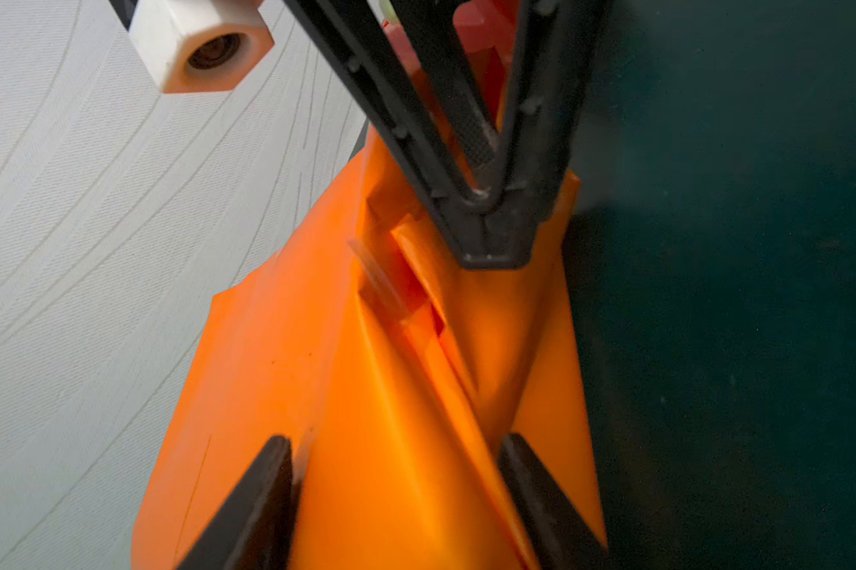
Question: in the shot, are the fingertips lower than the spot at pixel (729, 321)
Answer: Yes

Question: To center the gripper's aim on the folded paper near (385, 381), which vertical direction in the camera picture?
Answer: Up

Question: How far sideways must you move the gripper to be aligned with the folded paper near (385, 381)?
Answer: Left by 2 mm

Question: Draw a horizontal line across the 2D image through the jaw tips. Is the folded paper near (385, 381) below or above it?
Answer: Above

